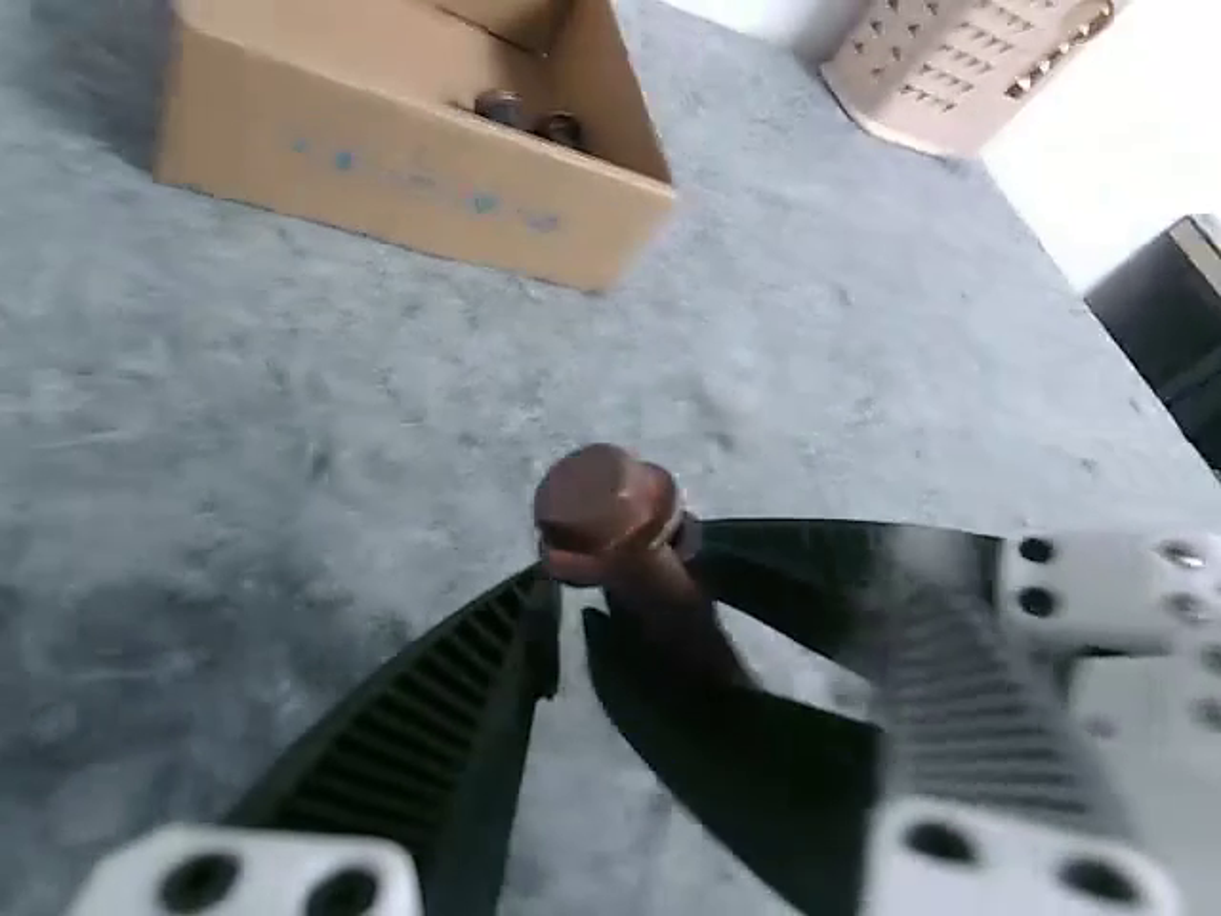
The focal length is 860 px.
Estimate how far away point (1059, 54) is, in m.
0.593
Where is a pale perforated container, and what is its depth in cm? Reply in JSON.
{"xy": [930, 75], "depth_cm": 56.9}
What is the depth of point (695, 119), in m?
0.450
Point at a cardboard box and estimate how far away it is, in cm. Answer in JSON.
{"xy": [315, 109], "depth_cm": 23.1}
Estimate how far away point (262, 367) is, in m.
0.225
